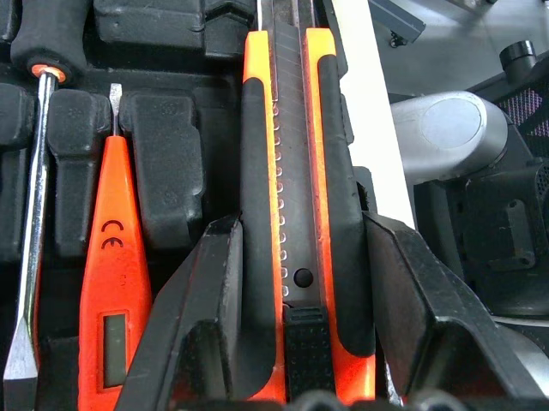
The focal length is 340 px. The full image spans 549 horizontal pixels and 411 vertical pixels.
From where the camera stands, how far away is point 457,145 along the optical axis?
1.056ft

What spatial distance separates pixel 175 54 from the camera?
0.12 meters

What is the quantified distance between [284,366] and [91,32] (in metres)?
0.12

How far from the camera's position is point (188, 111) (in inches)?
4.15

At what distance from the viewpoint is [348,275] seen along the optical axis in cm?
8.3

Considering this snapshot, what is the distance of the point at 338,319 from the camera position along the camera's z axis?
80 millimetres

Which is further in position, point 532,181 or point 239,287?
point 532,181

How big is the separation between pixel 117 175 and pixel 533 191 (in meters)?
0.31

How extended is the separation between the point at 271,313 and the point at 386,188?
0.08 metres

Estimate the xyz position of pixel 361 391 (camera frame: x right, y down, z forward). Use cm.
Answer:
(2.0, 4.2, 7.6)

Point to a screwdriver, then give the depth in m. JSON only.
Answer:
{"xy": [39, 171], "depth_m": 0.091}

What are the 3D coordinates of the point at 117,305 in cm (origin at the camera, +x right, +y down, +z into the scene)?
(-4.0, 2.5, 8.6)

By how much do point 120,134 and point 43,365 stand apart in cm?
6.5

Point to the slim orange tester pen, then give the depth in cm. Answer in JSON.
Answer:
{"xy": [116, 258], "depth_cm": 8.9}

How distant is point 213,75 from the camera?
129 millimetres

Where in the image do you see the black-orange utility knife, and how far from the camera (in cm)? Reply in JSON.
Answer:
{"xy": [292, 171], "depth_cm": 9.5}

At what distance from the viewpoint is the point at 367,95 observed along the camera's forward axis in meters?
0.15

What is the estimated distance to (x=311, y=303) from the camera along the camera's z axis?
0.09 meters

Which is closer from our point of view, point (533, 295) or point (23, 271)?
point (23, 271)
